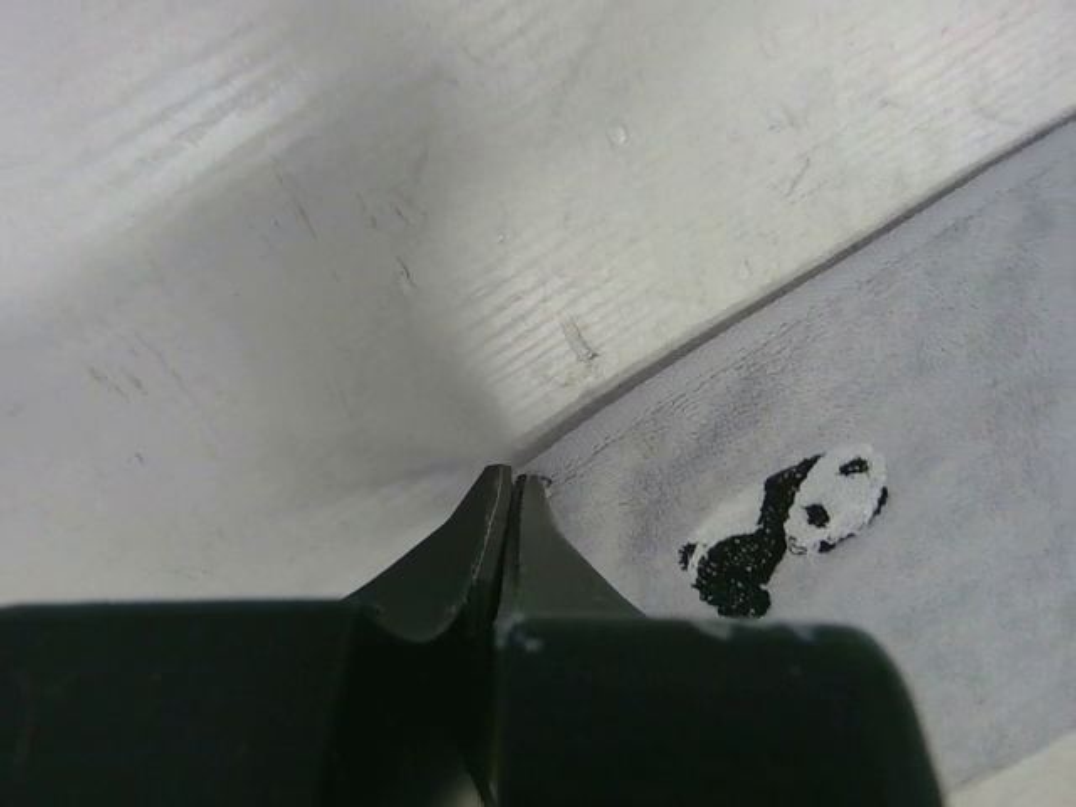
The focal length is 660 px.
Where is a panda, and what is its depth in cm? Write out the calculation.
Location: (816, 503)
Opposite edges: (701, 598), (872, 449)
Size in the image = sqrt((872 - 701)**2 + (598 - 449)**2) = 227 px
Physical size ~ 6.1 cm
Distance = focal length * physical size / size in the image = 660 * 6.1 / 227 = 17.7 cm
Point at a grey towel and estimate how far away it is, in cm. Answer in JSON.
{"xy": [925, 348], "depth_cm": 16.6}
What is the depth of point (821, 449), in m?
0.172
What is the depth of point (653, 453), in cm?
16.4
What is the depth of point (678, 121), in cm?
13.2
